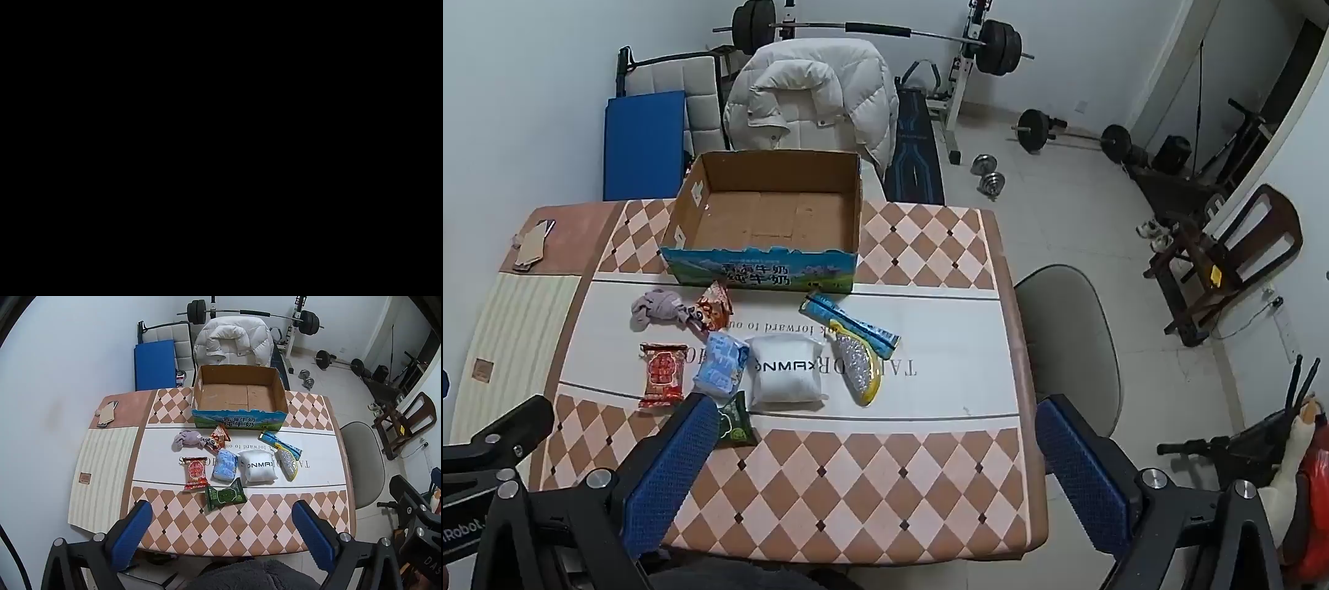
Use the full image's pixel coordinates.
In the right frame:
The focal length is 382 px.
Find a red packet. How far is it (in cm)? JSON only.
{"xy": [662, 375], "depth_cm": 50.8}
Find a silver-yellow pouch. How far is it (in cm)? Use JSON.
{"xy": [858, 371], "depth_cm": 55.7}
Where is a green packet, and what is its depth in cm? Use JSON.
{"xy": [735, 422], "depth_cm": 49.1}
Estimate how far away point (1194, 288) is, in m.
1.715
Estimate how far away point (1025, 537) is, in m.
0.461
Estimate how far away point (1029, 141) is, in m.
2.176
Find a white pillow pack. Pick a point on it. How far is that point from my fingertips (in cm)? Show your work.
Where the fingertips would meet: at (879, 391), depth ~ 12.9 cm
White pillow pack: at (785, 371), depth ~ 51.7 cm
Forward = object depth - fingertip depth = 51.7 - 12.9 = 38.8 cm
Right of the fingertips ~ -13.0 cm
Down from the fingertips ~ 8.3 cm
Straight-line distance = sqrt(forward**2 + right**2 + down**2) = sqrt(38.8**2 + (-13.0)**2 + 8.3**2) = 41.8 cm
